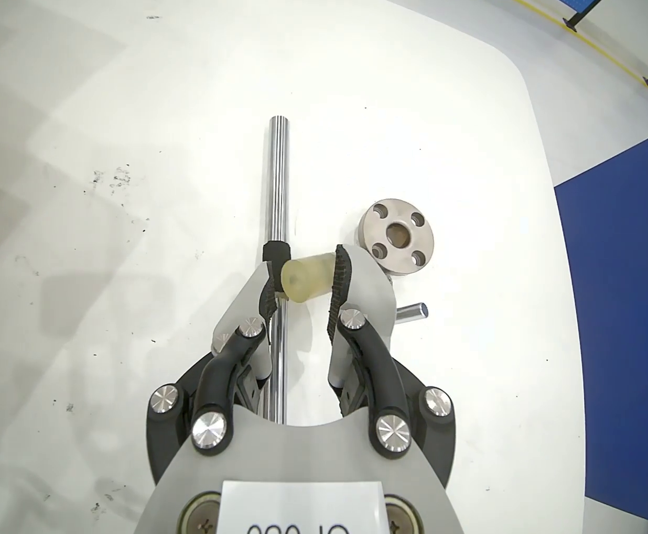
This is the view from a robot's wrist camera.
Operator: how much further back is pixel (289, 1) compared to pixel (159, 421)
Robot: approximately 179 mm
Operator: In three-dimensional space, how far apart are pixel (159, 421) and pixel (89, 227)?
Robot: approximately 149 mm
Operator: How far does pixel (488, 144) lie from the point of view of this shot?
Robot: approximately 265 mm
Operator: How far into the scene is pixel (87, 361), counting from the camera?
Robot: approximately 133 mm
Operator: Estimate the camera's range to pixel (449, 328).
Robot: approximately 200 mm
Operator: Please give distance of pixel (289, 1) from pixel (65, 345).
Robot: approximately 356 mm
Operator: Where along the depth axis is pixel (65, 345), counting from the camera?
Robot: approximately 131 mm
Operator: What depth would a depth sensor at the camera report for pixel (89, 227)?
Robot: approximately 148 mm
